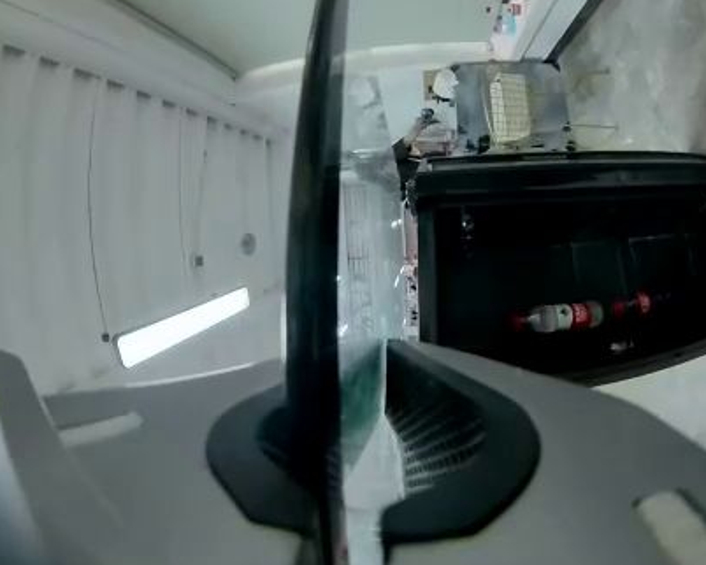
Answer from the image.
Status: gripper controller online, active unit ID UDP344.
Prompt: distance camera the spot at (543,71)
Response: 114.8 centimeters

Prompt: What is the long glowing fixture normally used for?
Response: It is used to light up a room.

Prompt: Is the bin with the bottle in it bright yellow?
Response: No, the bin is black.

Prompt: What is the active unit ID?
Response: UDP344

Prompt: the depth at the point at (511,107)?
Response: 98.5 centimeters

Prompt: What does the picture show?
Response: A wide-angle, sideways view from a gripper shows a black bin with a plastic bottle inside, in a room with a white ceiling and a bright light.

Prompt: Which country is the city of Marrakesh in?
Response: Morocco

